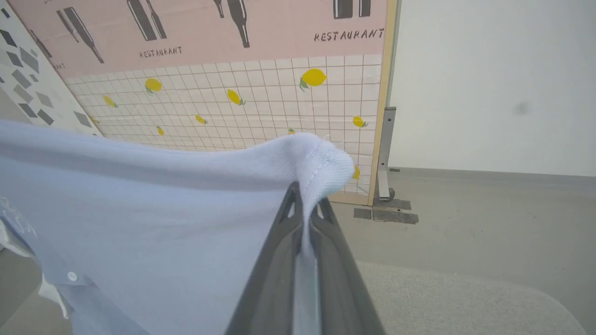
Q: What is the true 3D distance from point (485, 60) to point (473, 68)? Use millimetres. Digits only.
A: 38
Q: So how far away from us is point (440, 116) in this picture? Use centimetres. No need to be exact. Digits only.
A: 85
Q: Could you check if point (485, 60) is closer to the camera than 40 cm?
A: No
